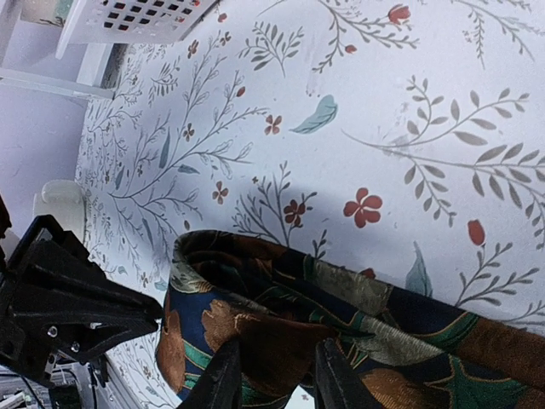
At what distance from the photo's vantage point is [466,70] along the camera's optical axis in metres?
0.09

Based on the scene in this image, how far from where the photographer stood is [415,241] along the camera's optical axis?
10.3 centimetres

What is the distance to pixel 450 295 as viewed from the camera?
92 mm

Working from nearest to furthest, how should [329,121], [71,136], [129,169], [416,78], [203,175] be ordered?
[416,78], [329,121], [203,175], [129,169], [71,136]

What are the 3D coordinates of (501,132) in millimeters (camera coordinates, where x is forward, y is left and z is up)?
(82, -84, 26)

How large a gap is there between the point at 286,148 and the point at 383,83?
5.8 cm

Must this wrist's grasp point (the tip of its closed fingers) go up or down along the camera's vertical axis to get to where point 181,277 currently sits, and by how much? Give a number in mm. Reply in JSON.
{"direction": "up", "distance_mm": 23}

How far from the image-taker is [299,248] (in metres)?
0.14

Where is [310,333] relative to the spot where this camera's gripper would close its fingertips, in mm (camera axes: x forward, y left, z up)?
(2, -11, 6)

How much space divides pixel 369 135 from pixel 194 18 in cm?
18.7

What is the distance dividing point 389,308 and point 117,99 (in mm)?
392

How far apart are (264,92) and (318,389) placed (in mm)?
149

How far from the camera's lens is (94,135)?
15.73 inches

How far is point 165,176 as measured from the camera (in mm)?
226

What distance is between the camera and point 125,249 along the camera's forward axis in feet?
0.90

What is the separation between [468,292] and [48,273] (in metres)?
0.20

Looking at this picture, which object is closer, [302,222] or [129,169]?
[302,222]

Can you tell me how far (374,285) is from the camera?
4.33 inches

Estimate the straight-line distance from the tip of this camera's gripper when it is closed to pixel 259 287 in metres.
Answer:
0.04

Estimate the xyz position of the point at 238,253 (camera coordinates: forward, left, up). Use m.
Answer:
(0.144, 0.018, -0.026)

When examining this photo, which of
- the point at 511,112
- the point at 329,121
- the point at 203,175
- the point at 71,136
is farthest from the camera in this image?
the point at 71,136

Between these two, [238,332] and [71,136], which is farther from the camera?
[71,136]

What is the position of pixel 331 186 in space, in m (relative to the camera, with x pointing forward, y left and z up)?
(0.129, -0.026, 0.007)

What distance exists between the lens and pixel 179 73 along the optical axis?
0.748 ft

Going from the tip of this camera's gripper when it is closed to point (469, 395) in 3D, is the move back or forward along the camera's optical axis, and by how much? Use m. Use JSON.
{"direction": "back", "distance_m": 0.020}

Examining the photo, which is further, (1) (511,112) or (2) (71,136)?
(2) (71,136)

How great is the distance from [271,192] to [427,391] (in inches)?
4.67
